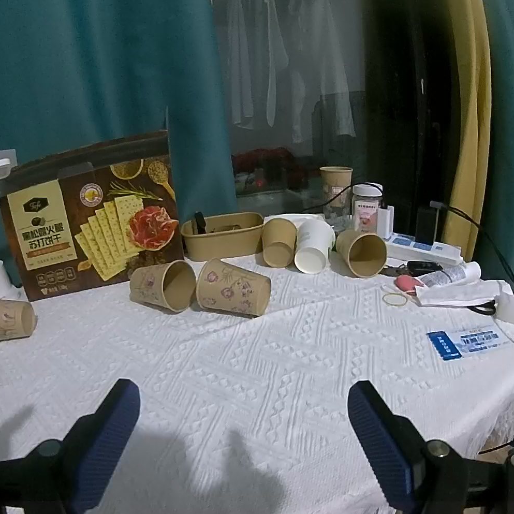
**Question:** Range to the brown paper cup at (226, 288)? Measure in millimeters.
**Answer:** about 412 mm

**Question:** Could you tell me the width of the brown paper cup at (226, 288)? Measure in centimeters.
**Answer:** about 6.0 cm

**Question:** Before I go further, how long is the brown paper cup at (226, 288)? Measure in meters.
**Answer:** about 0.097 m

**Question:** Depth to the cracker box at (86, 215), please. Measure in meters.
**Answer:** about 0.495 m

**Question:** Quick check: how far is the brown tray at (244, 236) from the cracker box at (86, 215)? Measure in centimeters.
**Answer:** about 29.8 cm

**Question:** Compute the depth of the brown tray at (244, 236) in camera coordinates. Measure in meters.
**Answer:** about 0.606 m

